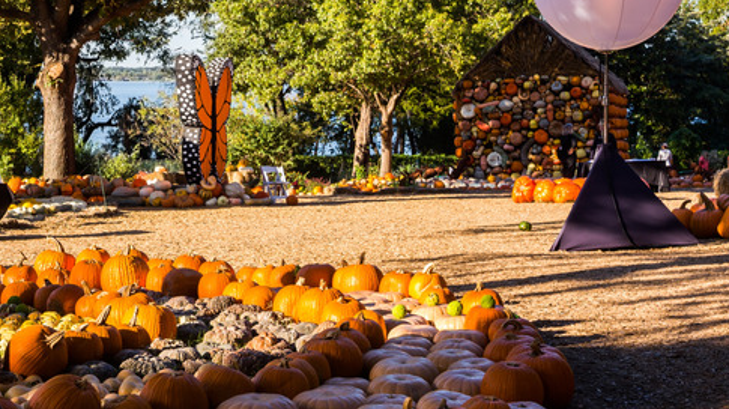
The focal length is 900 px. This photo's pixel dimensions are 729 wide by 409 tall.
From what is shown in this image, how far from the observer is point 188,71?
17.9 meters

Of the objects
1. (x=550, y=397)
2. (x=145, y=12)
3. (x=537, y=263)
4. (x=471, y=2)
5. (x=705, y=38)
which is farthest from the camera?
(x=705, y=38)

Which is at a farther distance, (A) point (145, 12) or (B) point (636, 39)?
(A) point (145, 12)

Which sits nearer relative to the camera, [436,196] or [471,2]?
[436,196]

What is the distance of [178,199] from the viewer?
16.5m

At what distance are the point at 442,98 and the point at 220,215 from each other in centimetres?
1648

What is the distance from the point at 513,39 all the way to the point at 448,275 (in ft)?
58.8

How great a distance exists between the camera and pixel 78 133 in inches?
1408

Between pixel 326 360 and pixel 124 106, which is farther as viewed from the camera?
pixel 124 106

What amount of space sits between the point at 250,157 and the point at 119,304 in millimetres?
21084

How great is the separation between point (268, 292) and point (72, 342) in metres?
1.61

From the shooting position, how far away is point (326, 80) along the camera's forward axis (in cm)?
2552

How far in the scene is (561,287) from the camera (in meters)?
6.98

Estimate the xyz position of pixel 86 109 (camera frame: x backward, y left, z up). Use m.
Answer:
(-35.11, 10.83, 3.72)

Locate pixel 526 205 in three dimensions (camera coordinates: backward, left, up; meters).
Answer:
(-16.12, -2.91, -0.01)

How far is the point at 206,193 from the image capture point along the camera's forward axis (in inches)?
678

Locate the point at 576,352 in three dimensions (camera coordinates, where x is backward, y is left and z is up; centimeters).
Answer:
(-493, -116, -81)

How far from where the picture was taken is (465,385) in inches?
150

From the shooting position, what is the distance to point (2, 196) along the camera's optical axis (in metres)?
11.0

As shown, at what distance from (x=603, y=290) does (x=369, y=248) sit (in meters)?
3.09

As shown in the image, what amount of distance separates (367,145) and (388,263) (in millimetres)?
19944

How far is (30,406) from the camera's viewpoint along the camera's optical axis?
3.19 m

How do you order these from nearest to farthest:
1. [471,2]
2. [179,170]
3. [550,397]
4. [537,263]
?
[550,397]
[537,263]
[179,170]
[471,2]
